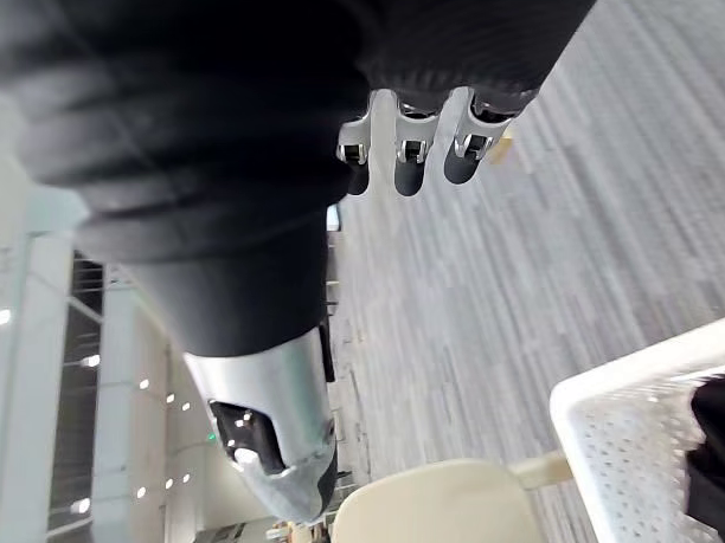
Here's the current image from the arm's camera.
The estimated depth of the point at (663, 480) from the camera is 27.1 centimetres.
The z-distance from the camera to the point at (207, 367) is 6.5 centimetres.
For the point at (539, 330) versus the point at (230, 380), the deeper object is the point at (539, 330).
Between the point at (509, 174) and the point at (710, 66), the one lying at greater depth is the point at (509, 174).
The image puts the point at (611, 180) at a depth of 78.2 centimetres.
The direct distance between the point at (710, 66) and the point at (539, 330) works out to 68.1 centimetres.
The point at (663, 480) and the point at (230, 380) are 36.1 centimetres apart.
